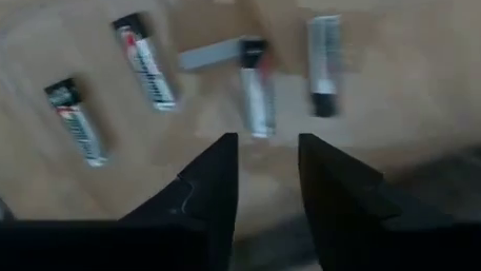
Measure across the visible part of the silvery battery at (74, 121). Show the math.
True span ≈ 5.2 cm
Opposite edges: (57, 82), (95, 166)
Span in pixels = sqrt((95 - 57)^2 + (166 - 82)^2) = 92 px
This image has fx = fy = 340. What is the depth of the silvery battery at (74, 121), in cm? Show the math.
Depth = focal length * true span / span in pixels = 340 * 5.2 / 92 = 19.2 cm
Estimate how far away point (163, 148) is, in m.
0.191
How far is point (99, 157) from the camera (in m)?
0.194
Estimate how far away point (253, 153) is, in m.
0.188
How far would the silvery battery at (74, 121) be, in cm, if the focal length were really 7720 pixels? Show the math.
Depth = focal length * true span / span in pixels = 7720 * 5.2 / 92 = 436.3 cm
